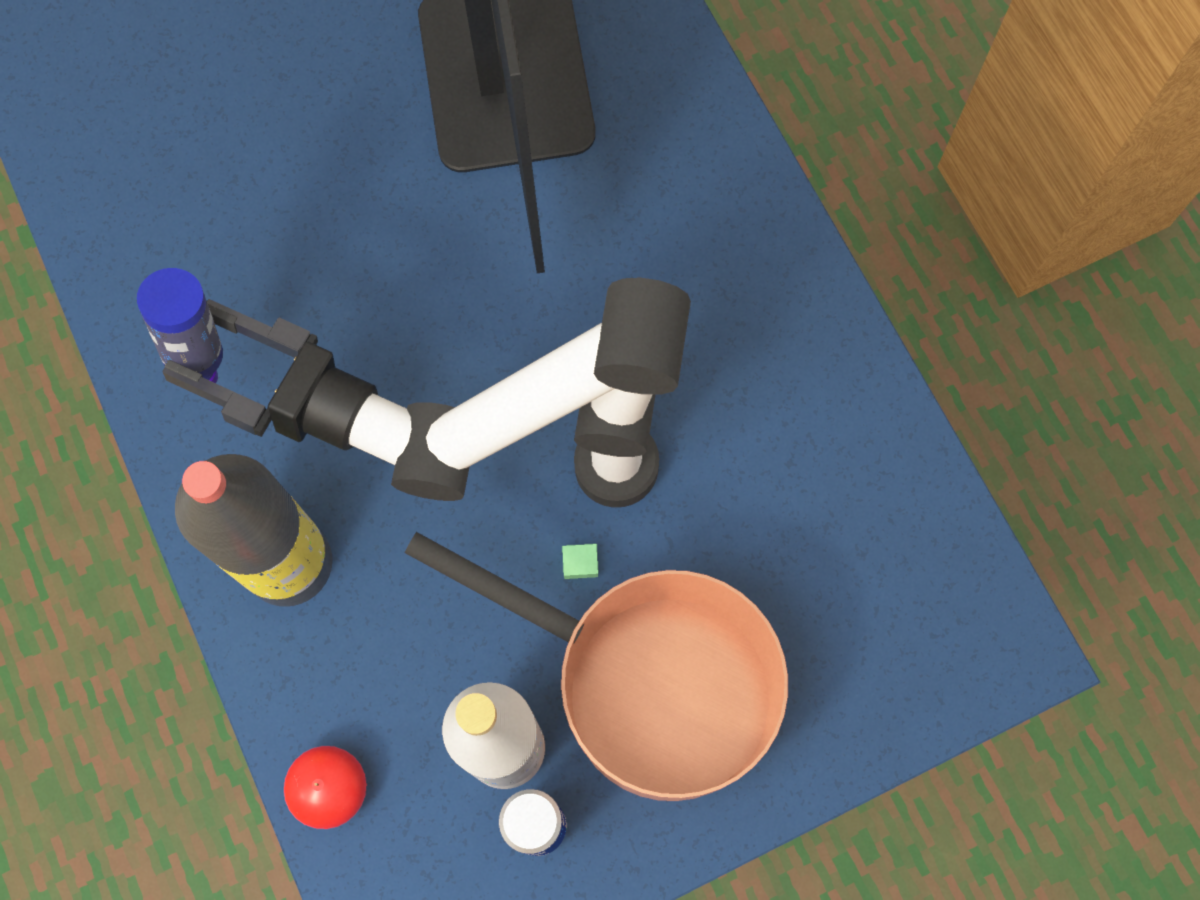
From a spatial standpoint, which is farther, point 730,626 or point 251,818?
point 251,818

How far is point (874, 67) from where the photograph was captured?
2.645m

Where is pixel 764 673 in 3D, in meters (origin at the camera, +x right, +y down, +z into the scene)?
(0.158, 0.214, 1.398)

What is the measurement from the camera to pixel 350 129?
1573 millimetres

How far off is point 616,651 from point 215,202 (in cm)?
64.1

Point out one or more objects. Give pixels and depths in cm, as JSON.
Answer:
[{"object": "bottle", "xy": [253, 529], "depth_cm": 119.5}, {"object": "pot", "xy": [655, 675], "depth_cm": 139.9}]

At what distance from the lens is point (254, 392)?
1489 mm

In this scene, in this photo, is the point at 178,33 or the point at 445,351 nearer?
the point at 445,351

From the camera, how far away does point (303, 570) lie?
1.346 metres

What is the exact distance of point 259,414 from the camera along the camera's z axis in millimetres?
1253

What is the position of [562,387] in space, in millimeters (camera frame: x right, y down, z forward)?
(-29, -48, 1130)

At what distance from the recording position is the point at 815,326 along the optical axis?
1.502 m

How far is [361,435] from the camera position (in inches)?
49.16

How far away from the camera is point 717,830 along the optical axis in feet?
4.467

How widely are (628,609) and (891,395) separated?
1.137 ft

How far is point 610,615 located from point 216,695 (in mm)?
1155

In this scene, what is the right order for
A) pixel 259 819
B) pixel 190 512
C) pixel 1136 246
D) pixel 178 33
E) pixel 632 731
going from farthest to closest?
pixel 1136 246 → pixel 259 819 → pixel 178 33 → pixel 632 731 → pixel 190 512

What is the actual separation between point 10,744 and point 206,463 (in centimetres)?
141.0
